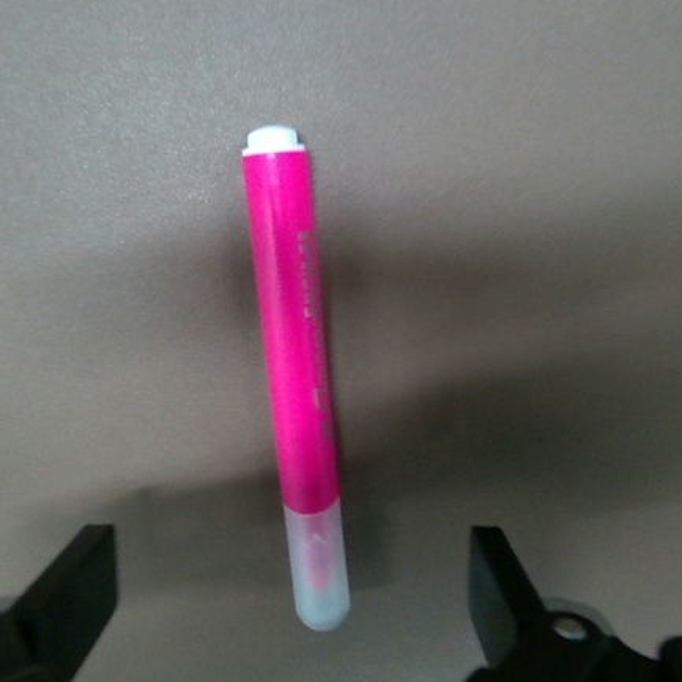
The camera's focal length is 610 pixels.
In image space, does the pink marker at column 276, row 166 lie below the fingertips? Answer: No
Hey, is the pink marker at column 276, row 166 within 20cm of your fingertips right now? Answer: Yes
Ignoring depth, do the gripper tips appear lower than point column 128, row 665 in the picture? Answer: No
